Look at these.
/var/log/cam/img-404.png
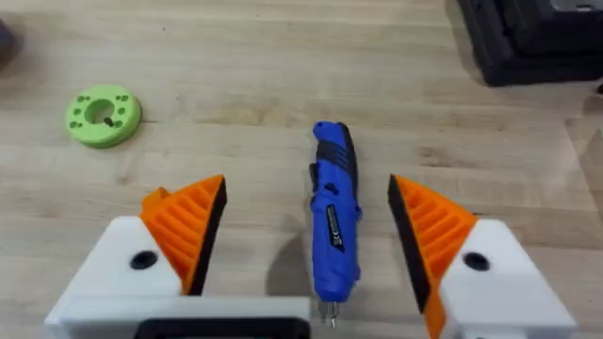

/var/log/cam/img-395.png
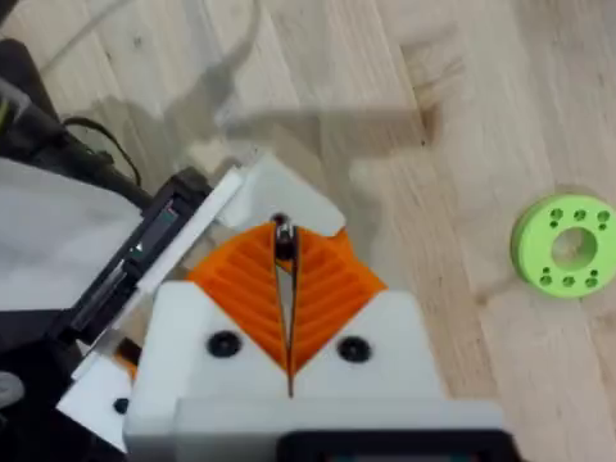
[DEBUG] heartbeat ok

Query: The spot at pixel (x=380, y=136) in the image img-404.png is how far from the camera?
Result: 0.446 meters
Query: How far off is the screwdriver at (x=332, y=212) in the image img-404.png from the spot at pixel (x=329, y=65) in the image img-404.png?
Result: 0.230 meters
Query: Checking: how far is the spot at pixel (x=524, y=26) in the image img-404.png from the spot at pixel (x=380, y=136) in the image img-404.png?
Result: 0.202 meters
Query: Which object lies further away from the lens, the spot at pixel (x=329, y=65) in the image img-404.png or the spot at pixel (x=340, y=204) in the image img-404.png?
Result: The spot at pixel (x=329, y=65) in the image img-404.png
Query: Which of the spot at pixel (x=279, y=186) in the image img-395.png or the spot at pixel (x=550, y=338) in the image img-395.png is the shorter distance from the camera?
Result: The spot at pixel (x=279, y=186) in the image img-395.png
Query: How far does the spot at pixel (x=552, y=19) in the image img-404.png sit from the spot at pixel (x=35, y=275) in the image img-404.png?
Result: 0.631 meters
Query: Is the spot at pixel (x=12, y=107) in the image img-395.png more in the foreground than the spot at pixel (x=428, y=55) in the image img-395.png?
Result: Yes
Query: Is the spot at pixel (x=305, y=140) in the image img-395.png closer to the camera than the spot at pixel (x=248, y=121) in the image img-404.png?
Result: Yes
